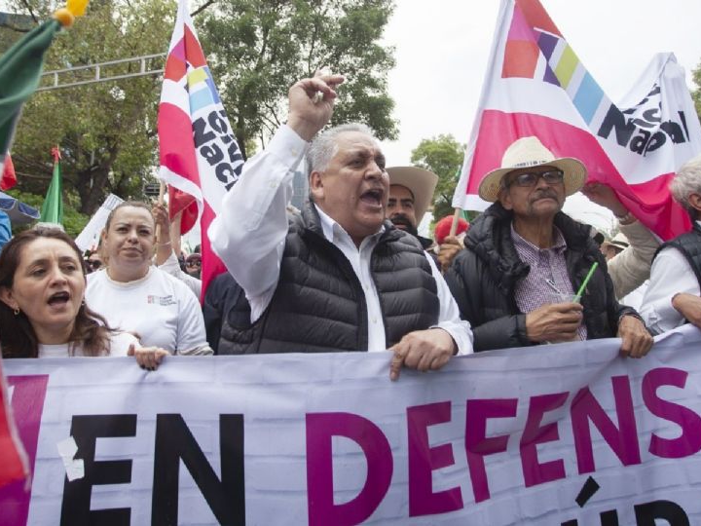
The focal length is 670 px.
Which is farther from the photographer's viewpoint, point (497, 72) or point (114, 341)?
point (497, 72)

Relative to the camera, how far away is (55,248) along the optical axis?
8.18ft

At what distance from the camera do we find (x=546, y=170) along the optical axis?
2930 mm

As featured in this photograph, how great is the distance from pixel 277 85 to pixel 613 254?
17.1 metres

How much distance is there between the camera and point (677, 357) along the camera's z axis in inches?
98.9

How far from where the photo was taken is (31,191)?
25315 millimetres

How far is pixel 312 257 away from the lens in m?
2.30

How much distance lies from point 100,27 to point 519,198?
57.4 ft

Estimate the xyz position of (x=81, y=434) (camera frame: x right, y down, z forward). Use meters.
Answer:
(-0.84, 0.54, 2.16)

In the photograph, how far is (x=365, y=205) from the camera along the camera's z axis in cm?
241

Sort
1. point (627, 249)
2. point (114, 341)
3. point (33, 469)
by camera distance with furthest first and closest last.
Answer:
point (627, 249), point (114, 341), point (33, 469)

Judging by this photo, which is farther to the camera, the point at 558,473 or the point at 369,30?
the point at 369,30

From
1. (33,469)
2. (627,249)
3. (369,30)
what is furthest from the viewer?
(369,30)

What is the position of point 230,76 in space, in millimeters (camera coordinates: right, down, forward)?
(-3792, -5903, 21587)

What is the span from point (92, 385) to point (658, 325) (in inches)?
88.2

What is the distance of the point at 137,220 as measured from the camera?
3787 mm

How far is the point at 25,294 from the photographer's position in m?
2.43

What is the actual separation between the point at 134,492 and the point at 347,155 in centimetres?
132

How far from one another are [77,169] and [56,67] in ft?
14.7

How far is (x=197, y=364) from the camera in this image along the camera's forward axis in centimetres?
226

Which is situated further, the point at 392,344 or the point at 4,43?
the point at 4,43

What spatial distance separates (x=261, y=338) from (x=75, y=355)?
0.71 m

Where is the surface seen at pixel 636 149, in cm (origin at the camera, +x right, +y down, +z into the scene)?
(176, -70, 407)
